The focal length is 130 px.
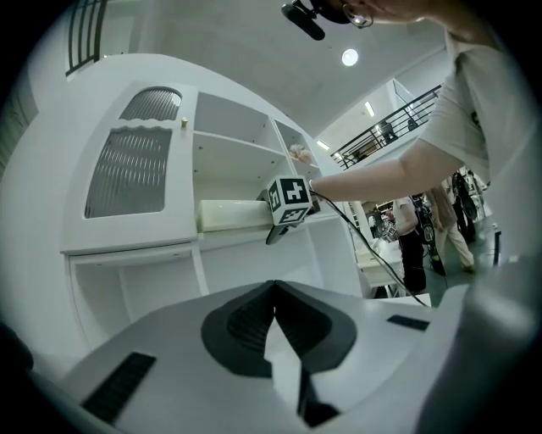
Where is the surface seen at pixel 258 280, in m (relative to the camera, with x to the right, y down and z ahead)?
(-0.054, 0.269, 0.508)

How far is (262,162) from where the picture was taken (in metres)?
0.533

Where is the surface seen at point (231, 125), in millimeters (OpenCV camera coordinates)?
(-213, -487, 583)

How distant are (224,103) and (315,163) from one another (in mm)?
576

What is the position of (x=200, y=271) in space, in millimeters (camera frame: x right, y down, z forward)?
(-139, 108, 220)

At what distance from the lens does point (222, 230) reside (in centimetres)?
27.0

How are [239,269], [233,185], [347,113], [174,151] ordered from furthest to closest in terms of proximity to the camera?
[347,113] → [233,185] → [239,269] → [174,151]

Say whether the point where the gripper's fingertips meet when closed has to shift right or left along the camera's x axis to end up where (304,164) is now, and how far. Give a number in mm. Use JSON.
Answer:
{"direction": "right", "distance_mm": 164}

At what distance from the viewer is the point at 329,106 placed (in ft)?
11.348

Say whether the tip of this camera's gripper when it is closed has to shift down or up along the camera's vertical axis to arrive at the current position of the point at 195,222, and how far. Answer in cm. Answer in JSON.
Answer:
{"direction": "up", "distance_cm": 4.2}

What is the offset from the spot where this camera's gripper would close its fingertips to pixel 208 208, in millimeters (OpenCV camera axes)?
(-142, -70, 147)

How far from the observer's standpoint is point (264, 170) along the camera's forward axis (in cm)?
60.1

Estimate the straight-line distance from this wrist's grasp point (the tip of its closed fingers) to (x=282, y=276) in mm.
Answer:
533

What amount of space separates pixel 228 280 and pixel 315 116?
218.77 inches

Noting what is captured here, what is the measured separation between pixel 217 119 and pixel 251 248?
652 millimetres

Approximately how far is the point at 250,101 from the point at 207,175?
110.8cm

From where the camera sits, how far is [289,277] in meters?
0.605

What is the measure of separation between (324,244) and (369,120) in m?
5.881

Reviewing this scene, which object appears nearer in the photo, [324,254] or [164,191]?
[164,191]

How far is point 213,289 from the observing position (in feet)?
1.295

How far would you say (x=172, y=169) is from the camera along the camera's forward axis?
0.232m

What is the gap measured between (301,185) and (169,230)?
26.5 centimetres

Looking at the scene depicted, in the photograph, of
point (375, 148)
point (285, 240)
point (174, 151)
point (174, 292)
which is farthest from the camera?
point (375, 148)

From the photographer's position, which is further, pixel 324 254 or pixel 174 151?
pixel 324 254

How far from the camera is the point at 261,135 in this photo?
659mm

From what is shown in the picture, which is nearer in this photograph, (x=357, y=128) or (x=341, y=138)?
(x=357, y=128)

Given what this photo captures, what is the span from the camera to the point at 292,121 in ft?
4.742
